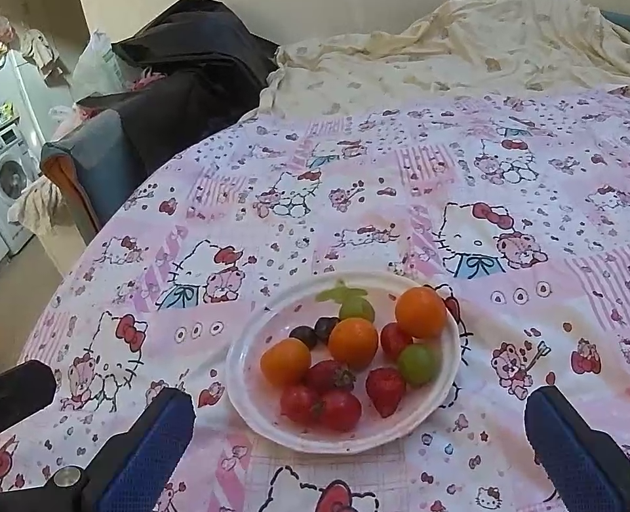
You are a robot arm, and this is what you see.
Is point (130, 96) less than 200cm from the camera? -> yep
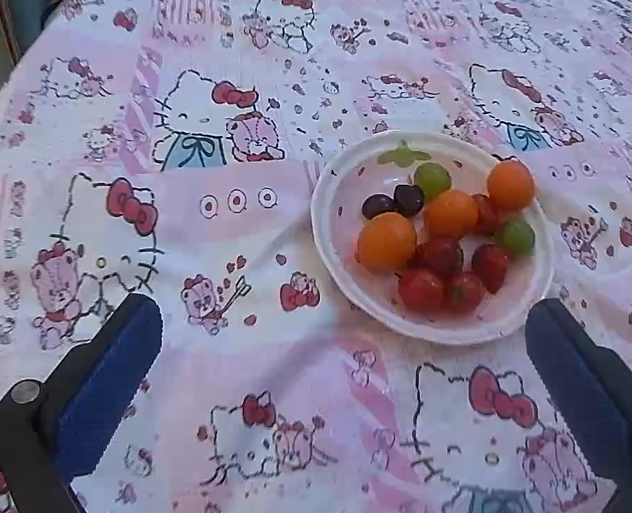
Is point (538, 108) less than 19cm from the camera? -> nope
